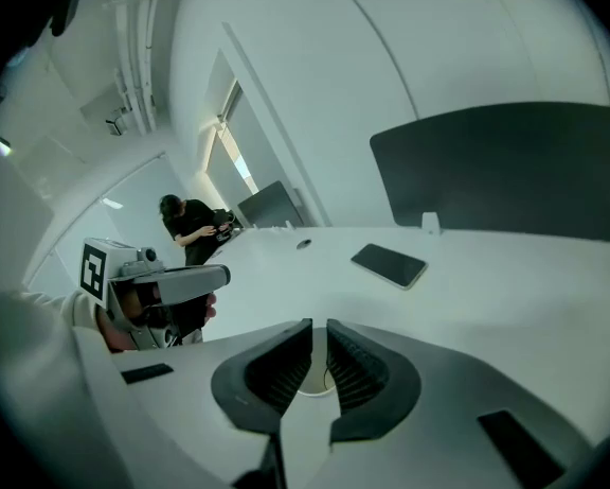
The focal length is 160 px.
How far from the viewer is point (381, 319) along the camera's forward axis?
0.233 metres

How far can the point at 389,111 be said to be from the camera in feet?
0.986

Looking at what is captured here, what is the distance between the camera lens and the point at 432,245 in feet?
0.939

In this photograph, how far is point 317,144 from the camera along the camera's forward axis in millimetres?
518

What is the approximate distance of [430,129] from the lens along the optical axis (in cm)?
19.7

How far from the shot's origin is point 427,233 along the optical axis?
0.319 meters

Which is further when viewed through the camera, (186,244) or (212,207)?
(212,207)

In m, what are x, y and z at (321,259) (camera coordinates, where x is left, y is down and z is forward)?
(-0.048, 0.044, 0.469)

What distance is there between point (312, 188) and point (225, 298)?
0.569 metres

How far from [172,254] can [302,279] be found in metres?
2.482

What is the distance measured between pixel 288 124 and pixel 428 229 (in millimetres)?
600

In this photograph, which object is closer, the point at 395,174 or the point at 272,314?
the point at 395,174

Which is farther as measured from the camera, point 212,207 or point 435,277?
point 212,207

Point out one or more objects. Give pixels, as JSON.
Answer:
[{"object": "dark divider", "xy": [526, 170]}]

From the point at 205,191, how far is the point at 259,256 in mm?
2096

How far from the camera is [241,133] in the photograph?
100.1 cm

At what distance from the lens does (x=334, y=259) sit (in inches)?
17.22

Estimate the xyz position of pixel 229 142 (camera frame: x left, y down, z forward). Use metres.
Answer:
(0.668, -0.874, 1.191)
